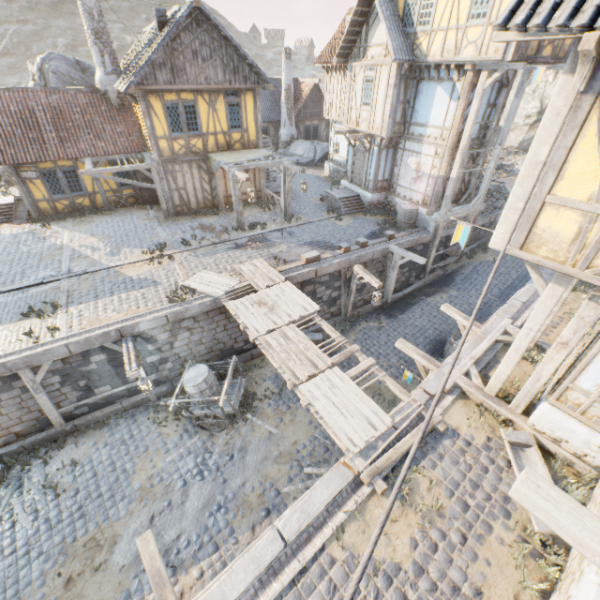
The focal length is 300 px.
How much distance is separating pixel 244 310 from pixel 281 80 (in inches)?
1084

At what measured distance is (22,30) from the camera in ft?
184

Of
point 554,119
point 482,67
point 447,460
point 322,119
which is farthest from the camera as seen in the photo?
point 322,119

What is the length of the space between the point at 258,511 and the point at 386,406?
5.47 meters

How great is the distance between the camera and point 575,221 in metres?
4.52

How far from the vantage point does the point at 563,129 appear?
13.8 feet

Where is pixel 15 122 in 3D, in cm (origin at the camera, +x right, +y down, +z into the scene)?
(-1398, -873, 1474)

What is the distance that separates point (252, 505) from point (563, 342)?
8615 mm

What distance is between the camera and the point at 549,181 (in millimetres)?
4539

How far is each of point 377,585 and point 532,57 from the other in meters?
16.2

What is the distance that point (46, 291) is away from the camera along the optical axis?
36.8 ft

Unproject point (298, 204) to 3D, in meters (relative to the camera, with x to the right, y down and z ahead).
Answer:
(-0.09, -5.92, 18.67)

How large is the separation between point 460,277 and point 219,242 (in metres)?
13.3

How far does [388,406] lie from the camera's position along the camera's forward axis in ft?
36.4

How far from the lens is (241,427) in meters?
10.4

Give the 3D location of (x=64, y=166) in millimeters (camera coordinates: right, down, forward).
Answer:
(-12391, -7021, 15766)

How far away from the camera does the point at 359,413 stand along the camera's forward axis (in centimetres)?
694

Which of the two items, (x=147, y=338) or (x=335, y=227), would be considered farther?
(x=335, y=227)

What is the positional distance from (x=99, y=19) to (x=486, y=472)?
23888mm

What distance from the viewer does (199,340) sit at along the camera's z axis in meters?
11.4

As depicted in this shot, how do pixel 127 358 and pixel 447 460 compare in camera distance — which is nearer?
pixel 447 460

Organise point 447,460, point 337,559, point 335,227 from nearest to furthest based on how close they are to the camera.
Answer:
point 337,559
point 447,460
point 335,227
